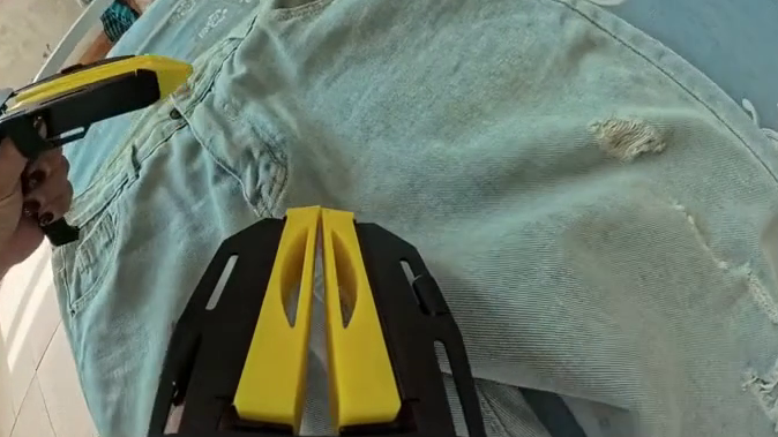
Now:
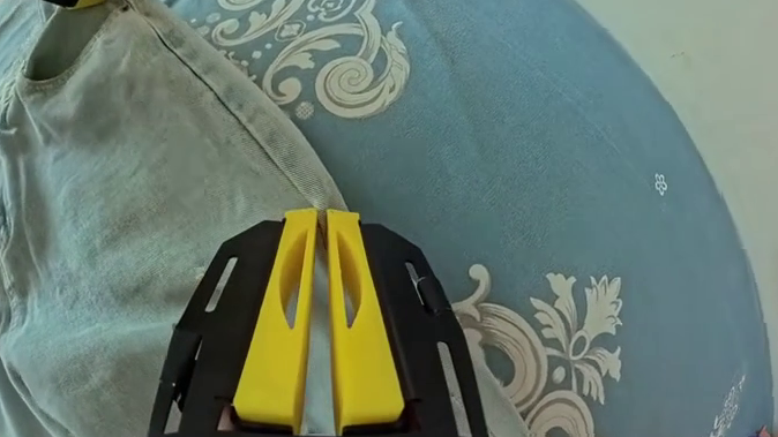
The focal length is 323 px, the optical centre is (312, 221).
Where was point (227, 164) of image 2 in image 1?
[557, 39]
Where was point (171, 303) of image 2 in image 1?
[570, 174]
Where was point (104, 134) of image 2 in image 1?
[397, 43]
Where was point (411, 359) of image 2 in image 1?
on the gripper
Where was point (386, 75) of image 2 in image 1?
out of view
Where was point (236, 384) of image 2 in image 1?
on the gripper
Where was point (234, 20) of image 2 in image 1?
out of view
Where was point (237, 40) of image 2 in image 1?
out of view
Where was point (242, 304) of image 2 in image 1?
on the gripper
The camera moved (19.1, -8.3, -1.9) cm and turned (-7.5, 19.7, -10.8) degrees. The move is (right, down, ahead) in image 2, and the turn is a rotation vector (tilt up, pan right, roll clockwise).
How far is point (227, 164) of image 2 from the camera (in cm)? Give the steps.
Same point in image 1: (557, 39)
Lens distortion: too large to triangulate
Estimated depth ≈ 22.1 cm
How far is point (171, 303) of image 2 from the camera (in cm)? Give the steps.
Same point in image 1: (570, 174)
Lens distortion: too large to triangulate
Estimated depth ≈ 20.7 cm
